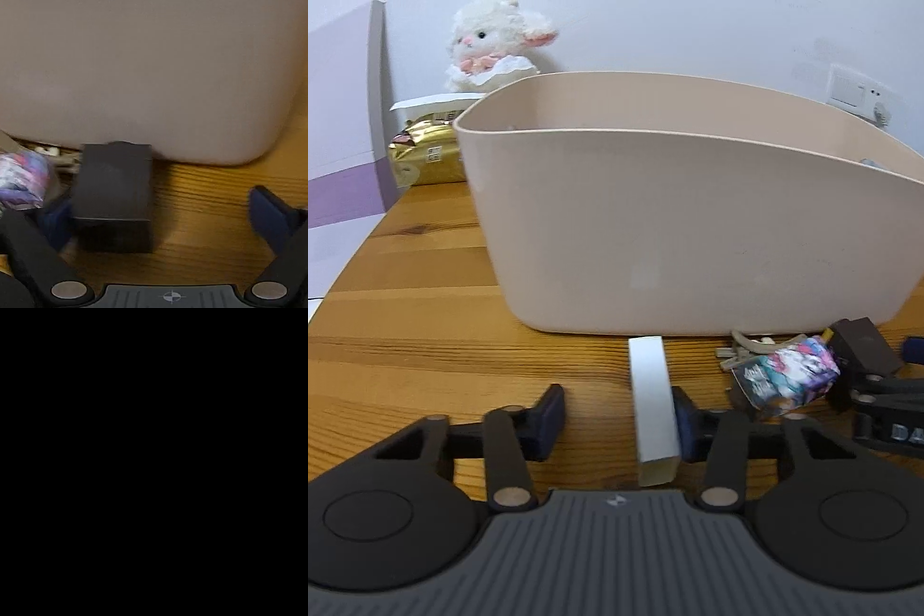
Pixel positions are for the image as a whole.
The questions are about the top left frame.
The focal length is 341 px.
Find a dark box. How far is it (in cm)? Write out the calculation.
Location: (114, 194)
Opposite edges: (70, 197), (154, 197)
Apparent size = 154 − 70 = 84 px
Actual size ≈ 3.2 cm
Distance = focal length × actual size / apparent size = 341 × 3.2 / 84 = 13.0 cm
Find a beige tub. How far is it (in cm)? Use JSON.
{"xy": [101, 48], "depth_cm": 12.2}
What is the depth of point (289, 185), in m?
0.17
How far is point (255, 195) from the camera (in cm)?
12.1
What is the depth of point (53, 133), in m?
0.17
